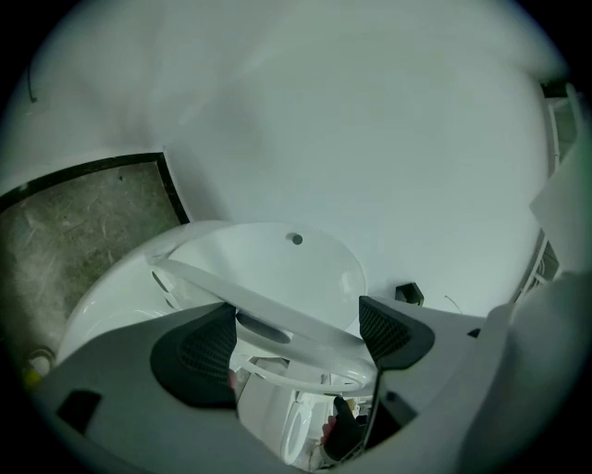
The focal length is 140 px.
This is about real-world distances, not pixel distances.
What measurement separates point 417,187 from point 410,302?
459 mm

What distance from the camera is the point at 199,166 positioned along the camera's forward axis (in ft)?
1.61

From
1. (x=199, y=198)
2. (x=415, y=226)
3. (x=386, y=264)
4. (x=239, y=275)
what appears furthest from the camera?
(x=199, y=198)

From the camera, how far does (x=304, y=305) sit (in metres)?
0.24

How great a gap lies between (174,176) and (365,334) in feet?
2.89

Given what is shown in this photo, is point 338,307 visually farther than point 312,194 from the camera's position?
No

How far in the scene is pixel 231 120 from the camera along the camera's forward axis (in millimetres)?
389

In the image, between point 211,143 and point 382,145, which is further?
point 211,143

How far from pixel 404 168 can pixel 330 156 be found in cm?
23.6

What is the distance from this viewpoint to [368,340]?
0.07 m

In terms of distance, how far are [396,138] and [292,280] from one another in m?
0.48

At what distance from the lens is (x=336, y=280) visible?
21.6 cm

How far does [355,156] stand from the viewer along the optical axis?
37.2 cm

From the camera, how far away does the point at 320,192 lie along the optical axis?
0.44m

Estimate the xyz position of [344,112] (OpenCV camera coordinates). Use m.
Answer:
(0.136, -0.355, 0.321)

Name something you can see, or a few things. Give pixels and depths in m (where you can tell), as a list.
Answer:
- lid [278, 255]: 0.198 m
- seat [269, 310]

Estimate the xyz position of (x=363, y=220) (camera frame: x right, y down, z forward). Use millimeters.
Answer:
(220, -46, 447)

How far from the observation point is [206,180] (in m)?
0.51
